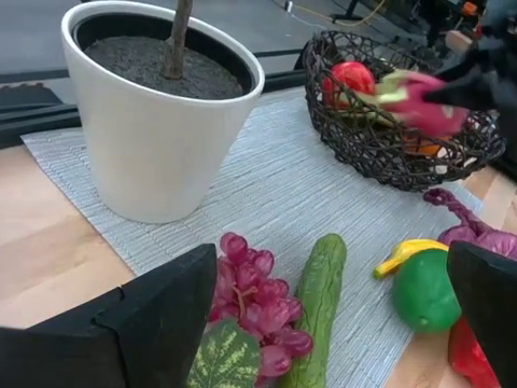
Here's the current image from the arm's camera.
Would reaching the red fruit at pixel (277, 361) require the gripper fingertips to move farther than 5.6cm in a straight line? yes
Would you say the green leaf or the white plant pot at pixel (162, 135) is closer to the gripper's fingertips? green leaf
